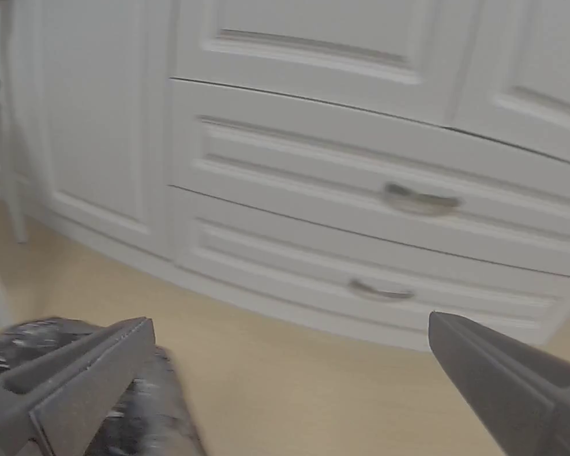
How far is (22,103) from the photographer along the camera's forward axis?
1.615ft

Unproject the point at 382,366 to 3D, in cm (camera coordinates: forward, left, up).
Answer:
(55.8, -18.7, -27.6)

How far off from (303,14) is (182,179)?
1.040 ft

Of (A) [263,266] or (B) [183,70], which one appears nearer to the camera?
(B) [183,70]

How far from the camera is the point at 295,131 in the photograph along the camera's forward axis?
38.9 centimetres

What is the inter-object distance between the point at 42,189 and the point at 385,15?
2.670ft

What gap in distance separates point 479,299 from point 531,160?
0.257 m

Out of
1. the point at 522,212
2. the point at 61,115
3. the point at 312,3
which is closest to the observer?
the point at 312,3

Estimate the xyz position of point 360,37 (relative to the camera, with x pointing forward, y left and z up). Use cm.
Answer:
(30.4, -9.3, 22.5)

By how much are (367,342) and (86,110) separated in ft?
2.329

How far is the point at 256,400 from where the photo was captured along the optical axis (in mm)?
478

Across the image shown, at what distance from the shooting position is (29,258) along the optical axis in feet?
1.983

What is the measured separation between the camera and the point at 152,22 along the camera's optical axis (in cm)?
34.6

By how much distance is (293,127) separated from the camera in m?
0.385

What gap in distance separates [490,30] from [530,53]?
62 millimetres

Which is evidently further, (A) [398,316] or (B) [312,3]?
(A) [398,316]

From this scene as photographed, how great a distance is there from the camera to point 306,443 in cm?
42.8

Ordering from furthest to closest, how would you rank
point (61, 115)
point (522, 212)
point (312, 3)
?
point (61, 115), point (522, 212), point (312, 3)

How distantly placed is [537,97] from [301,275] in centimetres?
45.2

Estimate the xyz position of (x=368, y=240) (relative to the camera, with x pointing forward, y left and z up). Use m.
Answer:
(0.456, -0.128, -0.022)

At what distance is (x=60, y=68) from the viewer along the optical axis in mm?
425

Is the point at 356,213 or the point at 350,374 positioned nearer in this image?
the point at 356,213

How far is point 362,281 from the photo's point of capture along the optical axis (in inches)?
19.82
